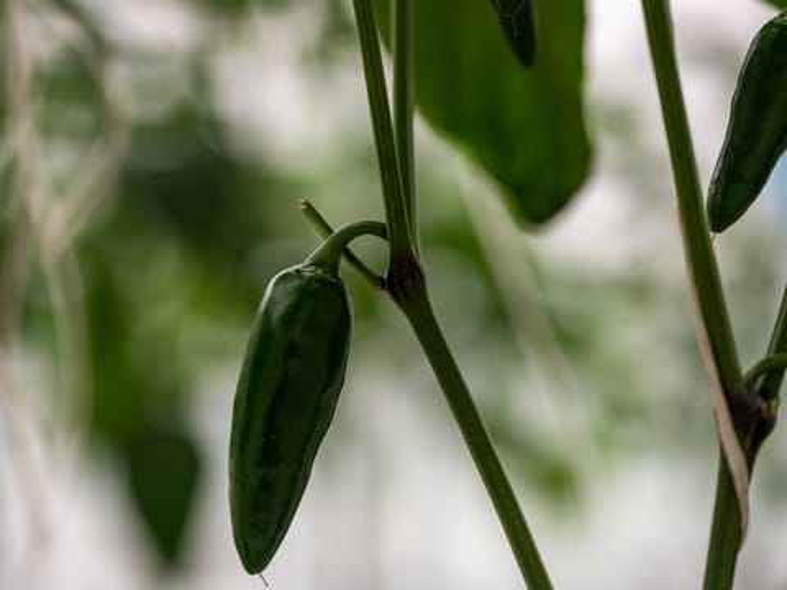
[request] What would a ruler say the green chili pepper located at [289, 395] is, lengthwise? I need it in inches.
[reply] about 3.1 inches
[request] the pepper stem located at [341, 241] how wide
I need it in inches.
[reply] about 0.2 inches
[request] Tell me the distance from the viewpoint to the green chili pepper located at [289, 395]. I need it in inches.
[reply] about 19.2 inches
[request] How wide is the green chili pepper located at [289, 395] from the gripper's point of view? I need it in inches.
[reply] about 0.9 inches
